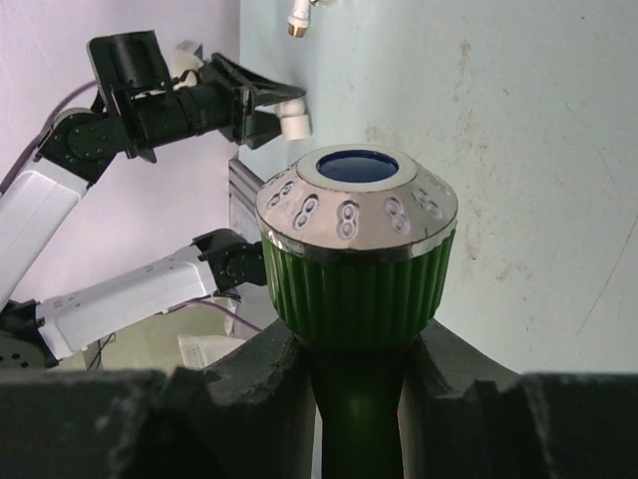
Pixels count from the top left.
How far is the spot at pixel x=522, y=212 beyond the spot at pixel x=379, y=322 as seen from the camera, in centimetres? A rough figure will do. Reply in plain English.
Answer:
25 centimeters.
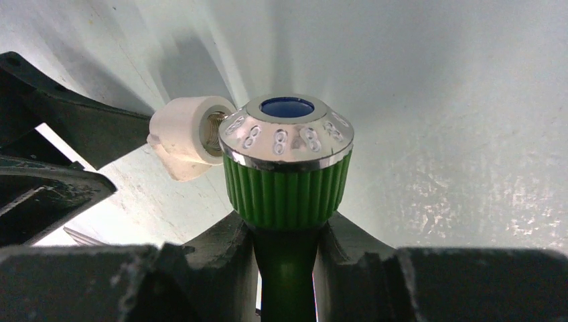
How far is the spot at pixel x=47, y=164 beyond the spot at pixel x=235, y=262 as seen from the camera, in centimetres? A rough figure will do. Reply in plain English.
Answer:
8 centimeters.
